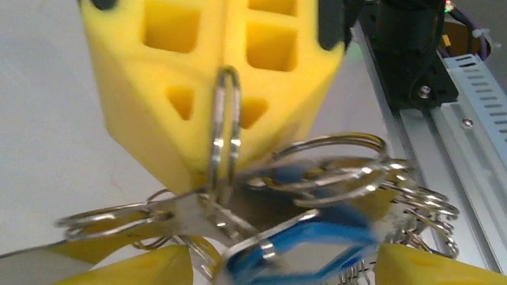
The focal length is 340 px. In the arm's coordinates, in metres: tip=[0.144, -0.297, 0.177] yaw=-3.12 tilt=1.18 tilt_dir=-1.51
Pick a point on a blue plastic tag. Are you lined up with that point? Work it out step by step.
Blue plastic tag: pixel (299, 247)
Where the gripper would land if lowered vertically: (283, 262)
Error right in the picture ~ 0.007 m
Error up in the picture ~ -0.008 m, after correcting for the viewing angle (in raw pixels, the point is above the landing spot)
Picture right, in the arm's axes = (cos(yaw), sin(yaw)) = (cos(-3.12), sin(-3.12)) = (-1.000, -0.022)
Picture up, in the arm's axes = (-sin(yaw), cos(yaw)) = (0.022, -1.000)
Move = error right * picture right + error up * picture up = 0.007 * (-1.000, -0.022) + (-0.008) * (0.022, -1.000) = (-0.007, 0.008) m
Target = tip + move = (0.144, -0.297) + (-0.007, 0.008) = (0.137, -0.289) m
Distance to move = sqrt((-0.007)**2 + 0.008**2) = 0.011 m
Lined up (within 0.02 m)? 0.011 < 0.02, so yes
